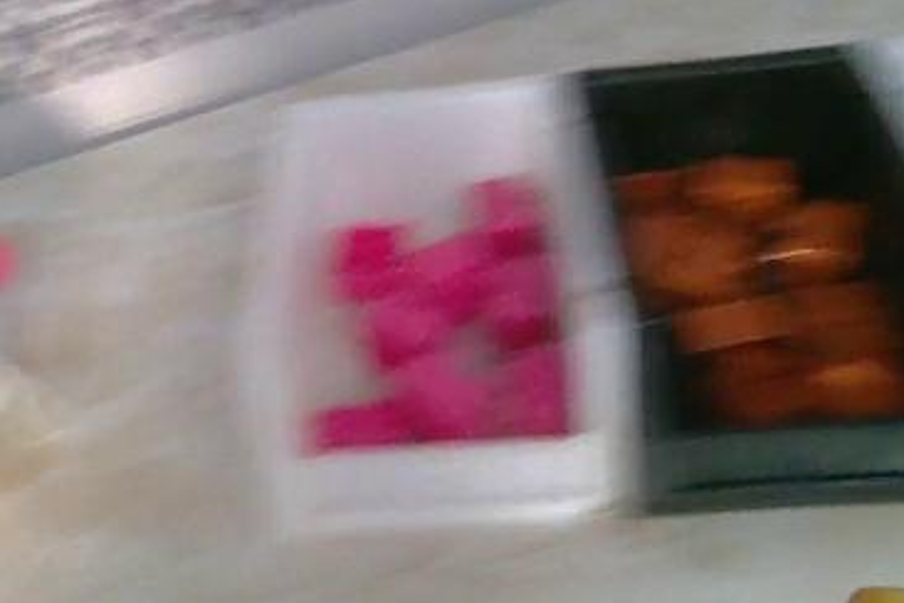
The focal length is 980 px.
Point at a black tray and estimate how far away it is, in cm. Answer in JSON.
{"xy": [796, 105], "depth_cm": 40.2}
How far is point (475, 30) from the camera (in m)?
0.580
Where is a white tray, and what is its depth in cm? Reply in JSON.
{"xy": [359, 159], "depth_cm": 43.0}
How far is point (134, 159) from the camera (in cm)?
54.2
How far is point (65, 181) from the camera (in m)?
0.537
